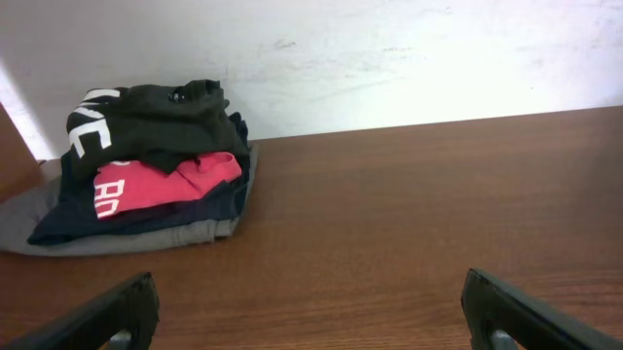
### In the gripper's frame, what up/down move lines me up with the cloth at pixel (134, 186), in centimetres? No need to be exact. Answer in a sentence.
The up/down offset of the cloth at pixel (134, 186) from the tool axis, in the tool frame, is 10 cm down.

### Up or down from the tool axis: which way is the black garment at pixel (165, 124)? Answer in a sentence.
In gripper coordinates, the vertical direction toward the black garment at pixel (165, 124) is down.

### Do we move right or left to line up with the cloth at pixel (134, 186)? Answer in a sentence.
Horizontally, the cloth at pixel (134, 186) is offset from the gripper to the left.

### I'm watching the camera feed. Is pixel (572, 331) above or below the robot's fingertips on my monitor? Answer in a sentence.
Pixel (572, 331) appears below the robot's fingertips in the picture.

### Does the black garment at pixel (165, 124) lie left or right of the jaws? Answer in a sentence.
To center on the black garment at pixel (165, 124), the arm must translate left.

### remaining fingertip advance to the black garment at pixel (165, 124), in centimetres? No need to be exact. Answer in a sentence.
Only counting the approach direction, the black garment at pixel (165, 124) is forward of the fingertip plane by 30 cm.

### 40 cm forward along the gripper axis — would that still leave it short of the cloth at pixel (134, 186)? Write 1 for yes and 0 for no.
0

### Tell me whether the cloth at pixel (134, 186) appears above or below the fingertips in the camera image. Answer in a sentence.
The cloth at pixel (134, 186) appears above the fingertips in the camera image.

